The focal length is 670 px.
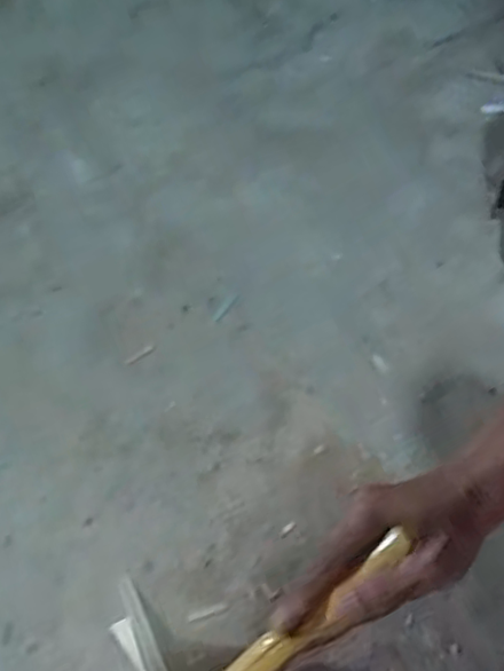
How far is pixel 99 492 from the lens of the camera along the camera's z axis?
4.768ft

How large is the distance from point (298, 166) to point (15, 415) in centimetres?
102.1

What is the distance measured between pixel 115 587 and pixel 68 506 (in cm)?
19.5

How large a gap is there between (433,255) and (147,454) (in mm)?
851

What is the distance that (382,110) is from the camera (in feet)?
6.816

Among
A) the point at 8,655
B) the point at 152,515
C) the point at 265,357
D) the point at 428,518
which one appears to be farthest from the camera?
the point at 265,357

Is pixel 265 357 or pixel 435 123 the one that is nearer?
pixel 265 357

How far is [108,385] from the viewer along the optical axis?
1587 millimetres

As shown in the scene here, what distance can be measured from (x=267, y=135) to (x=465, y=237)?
731mm

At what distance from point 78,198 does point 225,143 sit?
48.4 centimetres

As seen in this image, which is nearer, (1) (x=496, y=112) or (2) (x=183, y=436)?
(2) (x=183, y=436)

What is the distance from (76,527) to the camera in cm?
141.3

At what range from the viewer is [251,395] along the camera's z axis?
1528 millimetres

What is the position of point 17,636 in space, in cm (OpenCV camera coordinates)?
(-40.9, 52.3, 130.6)

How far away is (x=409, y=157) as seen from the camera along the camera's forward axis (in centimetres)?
192.6

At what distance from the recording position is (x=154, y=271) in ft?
5.803

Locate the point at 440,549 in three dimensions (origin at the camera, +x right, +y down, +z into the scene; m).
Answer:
(0.112, 0.125, 0.409)

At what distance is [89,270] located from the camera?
181.8 cm

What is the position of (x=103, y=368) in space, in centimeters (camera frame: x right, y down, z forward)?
(-34.1, 7.0, 161.6)

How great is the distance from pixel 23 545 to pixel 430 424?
33.00 inches

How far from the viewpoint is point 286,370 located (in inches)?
61.25

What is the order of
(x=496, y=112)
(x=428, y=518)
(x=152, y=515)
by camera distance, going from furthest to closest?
(x=496, y=112) → (x=152, y=515) → (x=428, y=518)

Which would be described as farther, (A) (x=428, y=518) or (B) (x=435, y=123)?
(B) (x=435, y=123)
